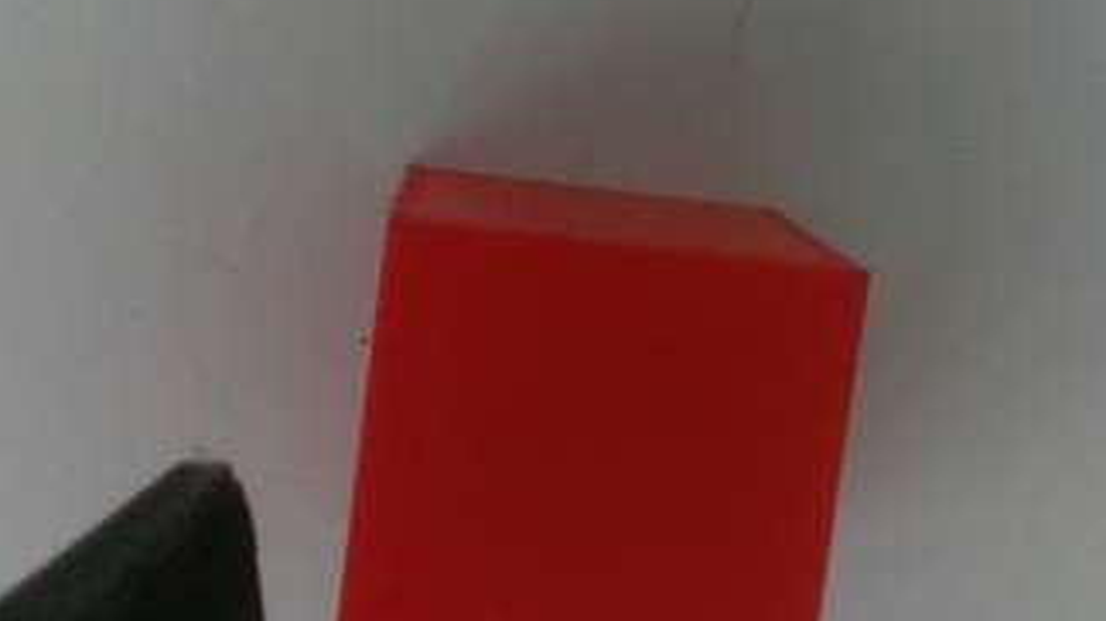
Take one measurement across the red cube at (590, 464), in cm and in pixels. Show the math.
Real size ≈ 4.7 cm
Edge pixels: (358, 435), (836, 495)
Apparent size = √((836 − 358)² + (495 − 435)²) = 482 px
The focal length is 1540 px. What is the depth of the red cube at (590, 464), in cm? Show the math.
Distance from the camera = focal length × real size ÷ apparent size = 1540 × 4.7 ÷ 482 = 15.0 cm
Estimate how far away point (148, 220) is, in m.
0.193
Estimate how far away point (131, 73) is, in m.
0.191
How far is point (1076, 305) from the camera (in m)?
0.211
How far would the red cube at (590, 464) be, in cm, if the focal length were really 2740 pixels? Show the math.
Distance from the camera = focal length × real size ÷ apparent size = 2740 × 4.7 ÷ 482 = 26.7 cm
